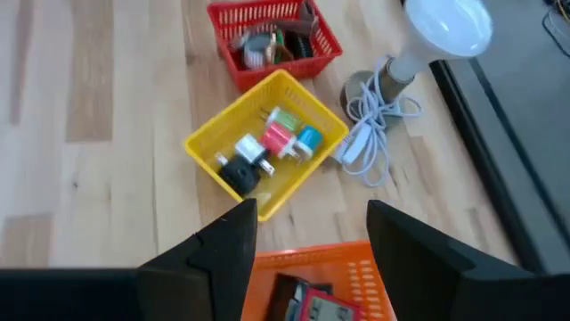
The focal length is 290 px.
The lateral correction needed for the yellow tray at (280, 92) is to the left.
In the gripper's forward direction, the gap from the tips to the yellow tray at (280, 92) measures 27.9 centimeters.
